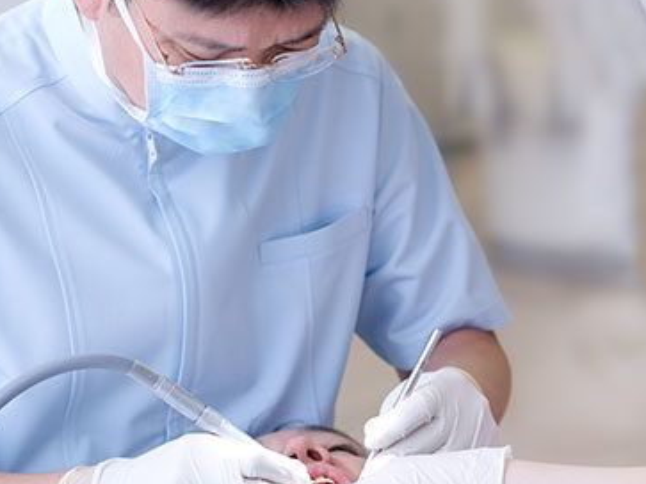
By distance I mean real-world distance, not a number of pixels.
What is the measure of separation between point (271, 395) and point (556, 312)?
269 centimetres

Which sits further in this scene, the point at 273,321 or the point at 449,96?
the point at 449,96

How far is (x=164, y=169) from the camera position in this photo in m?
1.57

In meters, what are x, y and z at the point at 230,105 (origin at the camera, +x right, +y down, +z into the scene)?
(-0.08, -0.12, 1.47)

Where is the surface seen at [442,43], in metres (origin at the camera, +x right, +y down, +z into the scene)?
(0.40, -0.66, 5.70)

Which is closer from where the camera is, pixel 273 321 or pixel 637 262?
pixel 273 321

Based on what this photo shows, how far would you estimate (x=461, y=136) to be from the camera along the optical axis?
18.3ft

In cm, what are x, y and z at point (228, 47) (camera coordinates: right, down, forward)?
(-8, -16, 144)

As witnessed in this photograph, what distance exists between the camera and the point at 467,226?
1766 millimetres

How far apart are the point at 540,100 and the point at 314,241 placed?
3.96 meters

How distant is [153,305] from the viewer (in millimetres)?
1555

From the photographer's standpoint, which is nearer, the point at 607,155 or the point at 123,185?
the point at 123,185

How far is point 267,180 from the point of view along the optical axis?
64.6 inches

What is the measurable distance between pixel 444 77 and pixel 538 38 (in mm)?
342

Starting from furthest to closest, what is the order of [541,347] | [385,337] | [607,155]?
[607,155] → [541,347] → [385,337]

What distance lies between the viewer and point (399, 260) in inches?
69.0

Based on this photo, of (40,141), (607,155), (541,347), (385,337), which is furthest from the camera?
(607,155)

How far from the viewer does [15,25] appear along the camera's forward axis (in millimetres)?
1584

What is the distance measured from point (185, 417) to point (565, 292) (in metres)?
2.97

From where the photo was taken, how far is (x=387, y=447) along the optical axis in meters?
1.50

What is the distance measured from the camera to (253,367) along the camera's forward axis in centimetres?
165

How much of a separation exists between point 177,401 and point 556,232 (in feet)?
11.3

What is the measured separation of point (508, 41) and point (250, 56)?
439cm
